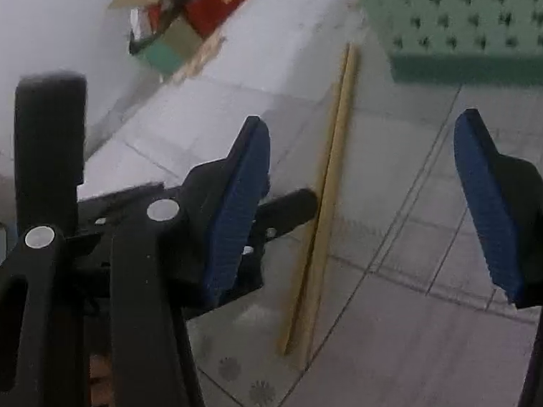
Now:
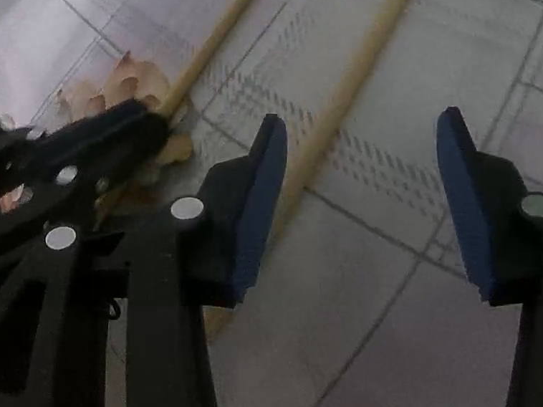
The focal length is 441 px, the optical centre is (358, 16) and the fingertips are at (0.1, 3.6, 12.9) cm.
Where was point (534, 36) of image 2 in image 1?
[433, 144]
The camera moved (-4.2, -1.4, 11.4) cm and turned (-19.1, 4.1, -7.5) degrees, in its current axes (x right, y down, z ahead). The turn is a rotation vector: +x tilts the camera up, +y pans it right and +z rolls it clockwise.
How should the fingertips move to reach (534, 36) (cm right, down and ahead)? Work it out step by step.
In image 1: (433, 144)
Lens distortion: small
Corrected for the turn = (433, 144) rotated by (19.1, -4.1, 7.5) degrees = (391, 0)
Shift in x = 391 - 534 = -143 px
Pixels from centre = 391 - 358 = 33 px
Depth = (focal length * move right - pixels from centre * move ahead) / shift = (441 * (-4.2) - 33 * 11.4) / (-143) = (-1852.2 - 376.2) / (-143) = -2228.4 / (-143) = 15.6 cm
Right of the camera ~ 6.6 cm
Down from the camera ~ 0.8 cm
From the fingertips = (right, down, depth) - fingertips = (6.6, 0.8, 15.6) - (0.1, 3.6, 12.9) = (6.5, -2.8, 2.7) cm
Between the fingers? no
